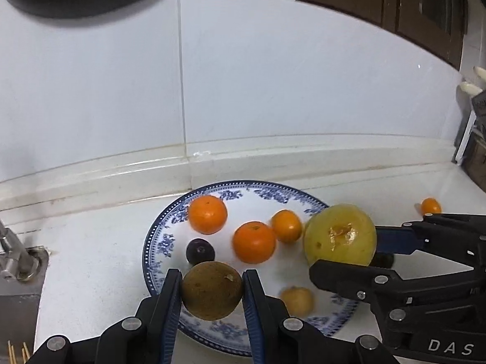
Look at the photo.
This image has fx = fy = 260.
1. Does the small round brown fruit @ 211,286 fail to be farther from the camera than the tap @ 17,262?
yes
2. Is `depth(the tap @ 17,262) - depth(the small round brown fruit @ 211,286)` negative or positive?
positive
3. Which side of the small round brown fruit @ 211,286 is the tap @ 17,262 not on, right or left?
right
